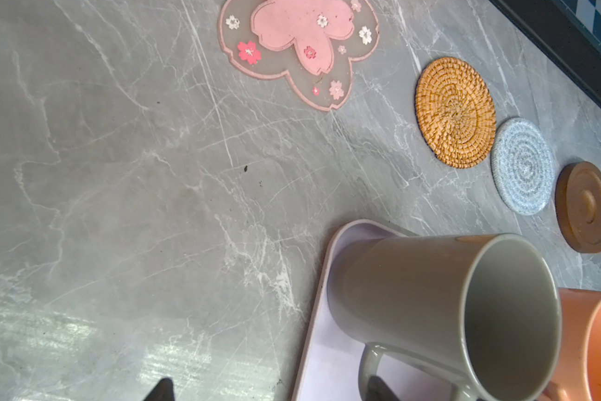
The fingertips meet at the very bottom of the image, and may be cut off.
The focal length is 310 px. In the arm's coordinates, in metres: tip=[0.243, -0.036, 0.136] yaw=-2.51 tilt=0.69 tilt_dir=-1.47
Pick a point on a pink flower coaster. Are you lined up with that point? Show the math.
Pink flower coaster: at (298, 23)
Spot straight below the gripper: (195, 320)
Offset right in the image ≈ 0.079 m
Offset up in the image ≈ 0.218 m
Image right, in the arm's axes = (cos(yaw), sin(yaw)) = (cos(-2.51), sin(-2.51)) = (-0.807, -0.590)
Image up, in the arm's axes = (-sin(yaw), cos(yaw)) = (0.590, -0.807)
Move = offset right × image right + offset up × image up = 0.079 × (-0.807, -0.590) + 0.218 × (0.590, -0.807) = (0.065, -0.223) m
Target = tip + move = (0.243, -0.036) + (0.065, -0.223) = (0.308, -0.259) m
Length of the move = √(0.065² + (-0.223)²) = 0.232 m
Lined up (within 0.02 m)? 0.232 ≥ 0.02, so no
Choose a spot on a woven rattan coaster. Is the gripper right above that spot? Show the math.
Woven rattan coaster: at (453, 98)
Spot straight below the gripper: (195, 320)
Offset right in the image ≈ 0.255 m
Offset up in the image ≈ 0.188 m
Image right, in the arm's axes = (cos(yaw), sin(yaw)) = (cos(-2.51), sin(-2.51)) = (-0.807, -0.590)
Image up, in the arm's axes = (-sin(yaw), cos(yaw)) = (0.590, -0.807)
Move = offset right × image right + offset up × image up = 0.255 × (-0.807, -0.590) + 0.188 × (0.590, -0.807) = (-0.095, -0.302) m
Target = tip + move = (0.243, -0.036) + (-0.095, -0.302) = (0.148, -0.338) m
Length of the move = √((-0.095)² + (-0.302)²) = 0.317 m
Lined up (within 0.02 m)? 0.317 ≥ 0.02, so no
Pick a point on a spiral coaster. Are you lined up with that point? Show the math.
Spiral coaster: at (521, 152)
Spot straight below the gripper: (195, 320)
Offset right in the image ≈ 0.361 m
Offset up in the image ≈ 0.148 m
Image right, in the arm's axes = (cos(yaw), sin(yaw)) = (cos(-2.51), sin(-2.51)) = (-0.807, -0.590)
Image up, in the arm's axes = (-sin(yaw), cos(yaw)) = (0.590, -0.807)
Move = offset right × image right + offset up × image up = 0.361 × (-0.807, -0.590) + 0.148 × (0.590, -0.807) = (-0.204, -0.332) m
Target = tip + move = (0.243, -0.036) + (-0.204, -0.332) = (0.039, -0.368) m
Length of the move = √((-0.204)² + (-0.332)²) = 0.390 m
Lined up (within 0.02 m)? 0.390 ≥ 0.02, so no
